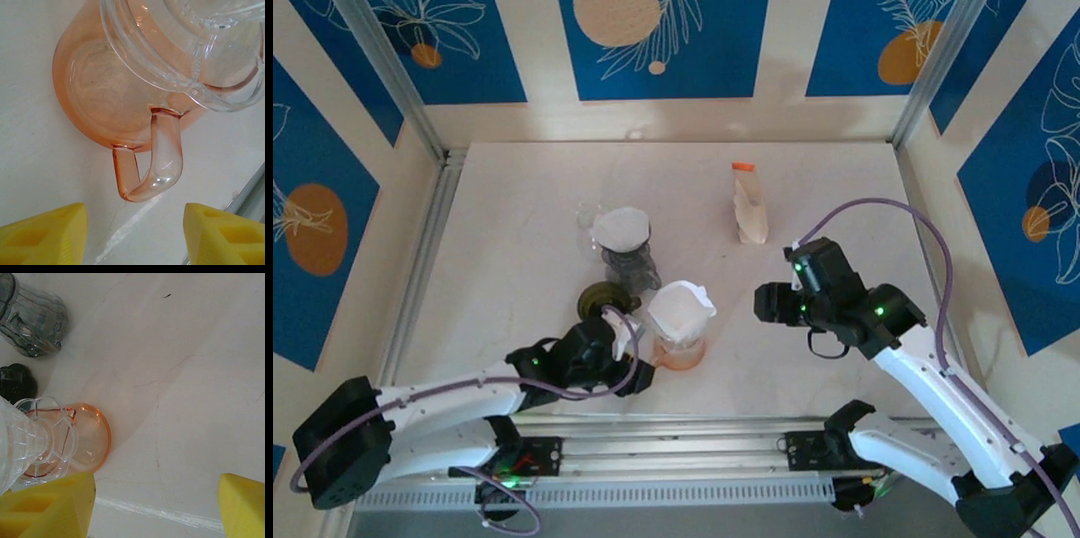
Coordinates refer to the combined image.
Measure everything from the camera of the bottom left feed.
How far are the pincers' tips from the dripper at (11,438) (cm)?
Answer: 11.5 cm
